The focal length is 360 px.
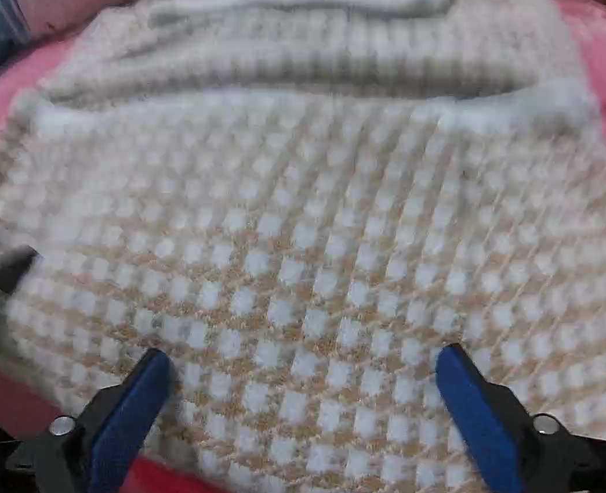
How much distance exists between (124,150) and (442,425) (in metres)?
0.172

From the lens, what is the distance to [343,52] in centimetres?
14.9

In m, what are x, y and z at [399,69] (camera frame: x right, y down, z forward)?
(0.044, -0.081, 0.146)

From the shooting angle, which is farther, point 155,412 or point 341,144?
point 341,144

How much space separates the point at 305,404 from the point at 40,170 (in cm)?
20.0

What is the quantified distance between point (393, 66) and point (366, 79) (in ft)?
0.048

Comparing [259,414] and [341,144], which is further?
[341,144]

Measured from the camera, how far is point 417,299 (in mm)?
111

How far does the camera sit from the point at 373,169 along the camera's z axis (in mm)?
132

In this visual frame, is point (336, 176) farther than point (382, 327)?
Yes

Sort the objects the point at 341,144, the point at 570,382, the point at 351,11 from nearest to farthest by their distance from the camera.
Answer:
the point at 570,382 → the point at 341,144 → the point at 351,11

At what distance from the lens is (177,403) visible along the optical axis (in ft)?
0.350

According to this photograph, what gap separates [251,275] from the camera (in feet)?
0.386

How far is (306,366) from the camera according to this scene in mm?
106

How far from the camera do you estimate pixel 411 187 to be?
13.1cm

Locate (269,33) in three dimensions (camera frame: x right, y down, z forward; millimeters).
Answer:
(-19, -121, 178)

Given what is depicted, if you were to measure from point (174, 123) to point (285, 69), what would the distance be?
5.9 centimetres

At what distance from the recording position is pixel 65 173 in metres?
0.159

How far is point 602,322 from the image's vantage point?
0.093 meters

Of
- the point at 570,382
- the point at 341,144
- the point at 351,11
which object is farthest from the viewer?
the point at 351,11

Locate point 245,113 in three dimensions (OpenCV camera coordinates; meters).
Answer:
(-0.025, -0.057, 0.146)

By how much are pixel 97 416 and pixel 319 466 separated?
2.56 inches

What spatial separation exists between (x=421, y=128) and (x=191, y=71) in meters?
0.122
